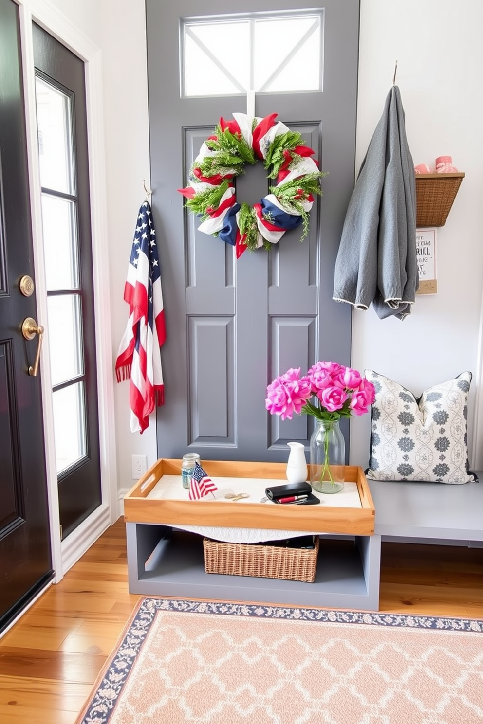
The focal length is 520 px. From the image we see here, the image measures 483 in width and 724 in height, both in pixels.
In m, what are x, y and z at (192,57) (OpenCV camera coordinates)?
(-0.22, -1.34, 2.29)

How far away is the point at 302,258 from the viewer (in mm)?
2254

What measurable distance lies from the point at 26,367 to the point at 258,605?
1.19 meters

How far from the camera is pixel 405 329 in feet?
7.46

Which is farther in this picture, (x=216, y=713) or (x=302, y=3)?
(x=302, y=3)

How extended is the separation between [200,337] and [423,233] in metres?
1.06

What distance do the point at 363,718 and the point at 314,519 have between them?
61 centimetres

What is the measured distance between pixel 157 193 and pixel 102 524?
1541 mm

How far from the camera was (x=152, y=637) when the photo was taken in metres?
1.68

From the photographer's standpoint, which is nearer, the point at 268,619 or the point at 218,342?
the point at 268,619

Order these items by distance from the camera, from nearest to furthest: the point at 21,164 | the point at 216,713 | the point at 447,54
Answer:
the point at 216,713, the point at 21,164, the point at 447,54

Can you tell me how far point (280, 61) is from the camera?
225cm

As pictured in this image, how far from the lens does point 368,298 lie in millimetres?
1990

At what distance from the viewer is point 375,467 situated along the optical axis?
219 cm

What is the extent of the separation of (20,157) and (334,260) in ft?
4.16

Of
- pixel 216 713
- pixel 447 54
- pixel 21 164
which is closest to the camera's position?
pixel 216 713

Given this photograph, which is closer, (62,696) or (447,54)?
(62,696)

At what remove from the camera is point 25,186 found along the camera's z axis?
1808 millimetres

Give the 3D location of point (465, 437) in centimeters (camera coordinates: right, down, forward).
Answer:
(93, 31, 215)

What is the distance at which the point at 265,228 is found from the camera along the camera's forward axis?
85.1 inches

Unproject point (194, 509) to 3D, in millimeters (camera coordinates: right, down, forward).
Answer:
(-174, 540, 1908)

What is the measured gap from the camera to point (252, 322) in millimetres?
2314

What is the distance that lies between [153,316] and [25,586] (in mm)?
1181
